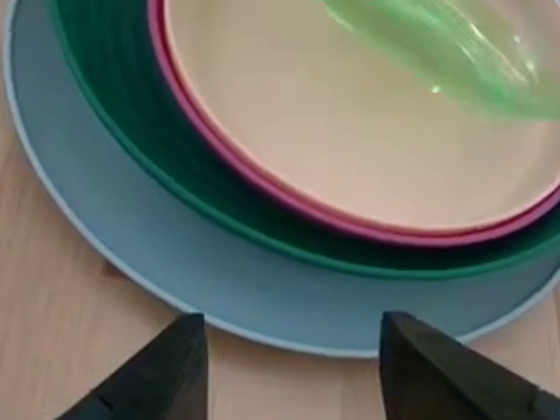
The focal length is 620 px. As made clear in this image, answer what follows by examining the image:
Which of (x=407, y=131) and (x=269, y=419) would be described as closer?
(x=269, y=419)

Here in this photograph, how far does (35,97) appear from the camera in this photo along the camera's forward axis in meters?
0.226

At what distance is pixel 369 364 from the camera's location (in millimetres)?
227

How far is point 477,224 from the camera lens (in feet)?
0.724

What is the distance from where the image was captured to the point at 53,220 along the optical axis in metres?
0.220

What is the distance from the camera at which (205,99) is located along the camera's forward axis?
8.81 inches

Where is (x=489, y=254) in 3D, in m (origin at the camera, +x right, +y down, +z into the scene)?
(0.072, 0.016, 0.220)

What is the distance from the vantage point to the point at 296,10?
0.904ft

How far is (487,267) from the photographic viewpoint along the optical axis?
21.4 centimetres

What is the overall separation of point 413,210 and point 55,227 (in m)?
0.129

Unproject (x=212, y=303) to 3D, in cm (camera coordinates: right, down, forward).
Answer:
(-2.3, 3.2, 20.9)

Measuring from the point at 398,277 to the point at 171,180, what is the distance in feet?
0.261

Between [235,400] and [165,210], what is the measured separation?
7.2cm

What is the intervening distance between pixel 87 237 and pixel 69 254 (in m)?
0.016

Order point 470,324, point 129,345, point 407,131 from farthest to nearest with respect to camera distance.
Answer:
point 407,131 > point 470,324 > point 129,345

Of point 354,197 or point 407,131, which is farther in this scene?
point 407,131

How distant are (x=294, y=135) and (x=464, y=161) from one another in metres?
0.069

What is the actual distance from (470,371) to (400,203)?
0.149 metres

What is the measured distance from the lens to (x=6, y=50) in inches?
9.05

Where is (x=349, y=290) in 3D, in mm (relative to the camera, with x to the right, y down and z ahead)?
(25, 30, 227)

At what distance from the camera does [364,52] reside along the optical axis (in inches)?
10.85

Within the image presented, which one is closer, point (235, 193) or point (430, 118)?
point (235, 193)

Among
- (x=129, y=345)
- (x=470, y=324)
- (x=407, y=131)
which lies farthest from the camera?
(x=407, y=131)
